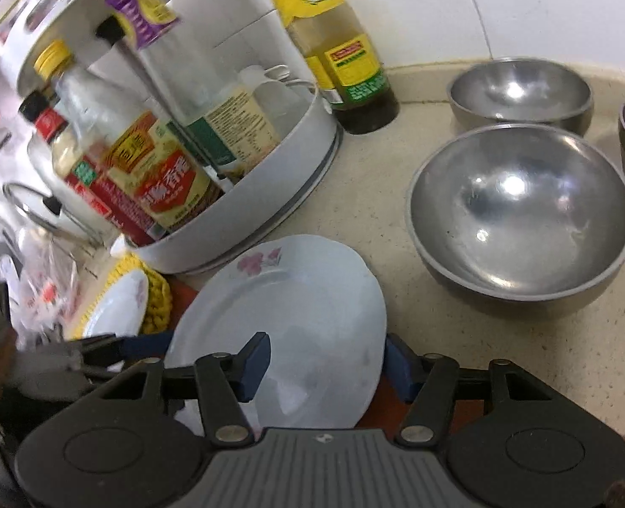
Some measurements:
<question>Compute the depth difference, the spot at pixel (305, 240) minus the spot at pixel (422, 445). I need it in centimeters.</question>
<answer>14.7 centimetres</answer>
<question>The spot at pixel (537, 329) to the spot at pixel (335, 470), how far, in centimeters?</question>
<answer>13.0 centimetres</answer>
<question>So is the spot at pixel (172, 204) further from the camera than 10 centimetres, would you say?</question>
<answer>Yes</answer>
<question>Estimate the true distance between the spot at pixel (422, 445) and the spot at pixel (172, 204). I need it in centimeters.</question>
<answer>24.0 centimetres</answer>
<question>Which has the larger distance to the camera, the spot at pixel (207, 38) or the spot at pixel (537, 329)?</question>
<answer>The spot at pixel (207, 38)</answer>
